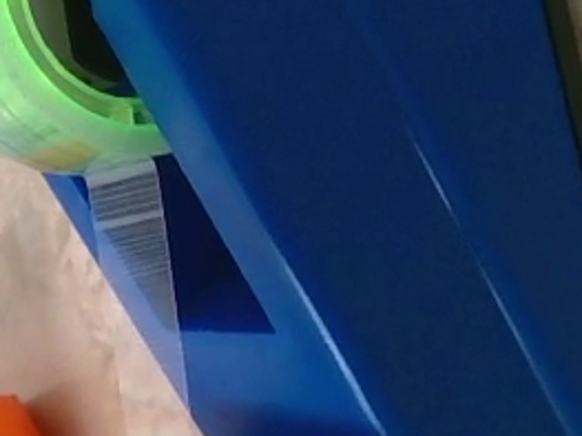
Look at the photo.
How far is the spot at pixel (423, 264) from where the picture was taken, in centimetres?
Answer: roughly 10.9 cm
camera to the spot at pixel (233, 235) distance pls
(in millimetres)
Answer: roughly 104 mm
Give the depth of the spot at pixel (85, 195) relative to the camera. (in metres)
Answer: roughly 0.129 m
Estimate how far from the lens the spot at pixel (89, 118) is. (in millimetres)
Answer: roughly 102 mm
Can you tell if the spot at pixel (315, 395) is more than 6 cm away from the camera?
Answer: yes
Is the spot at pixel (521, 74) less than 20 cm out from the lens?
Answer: yes
